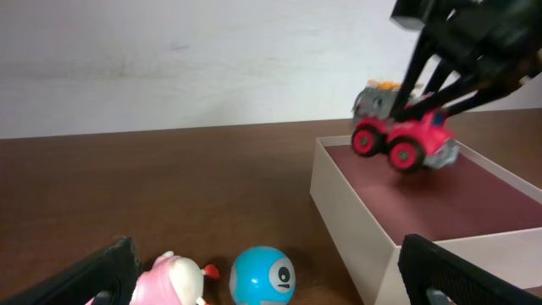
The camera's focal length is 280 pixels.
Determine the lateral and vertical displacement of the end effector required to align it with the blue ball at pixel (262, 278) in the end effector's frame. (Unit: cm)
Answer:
0.7 centimetres to the left, then 11.8 centimetres down.
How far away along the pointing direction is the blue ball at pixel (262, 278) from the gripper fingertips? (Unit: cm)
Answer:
8.6 centimetres.
